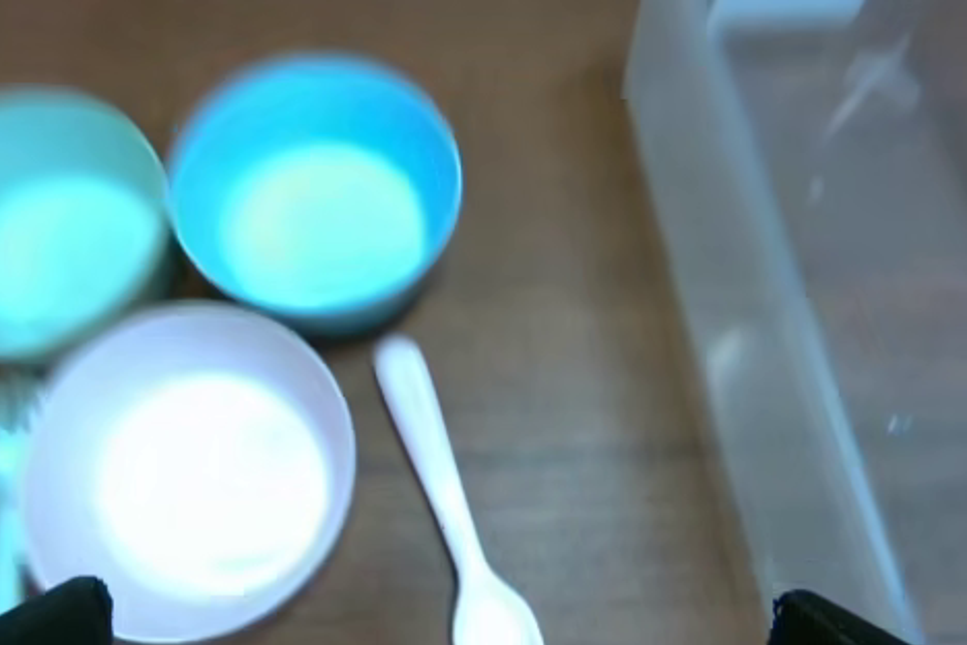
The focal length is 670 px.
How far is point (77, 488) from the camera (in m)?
0.254
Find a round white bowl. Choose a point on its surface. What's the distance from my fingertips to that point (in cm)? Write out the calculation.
Where the fingertips would meet: at (436, 612), depth ≈ 9.5 cm
Round white bowl: at (189, 474), depth ≈ 27.3 cm
Ahead = object depth − fingertip depth = 27.3 − 9.5 = 17.8 cm
Right of the fingertips ≈ -10.3 cm
Down from the fingertips ≈ 0.7 cm
Total distance = √(ahead² + right² + down²) = √(17.8² + (-10.3)² + 0.7²) = 20.6 cm
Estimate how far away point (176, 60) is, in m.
0.351
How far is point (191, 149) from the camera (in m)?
0.278
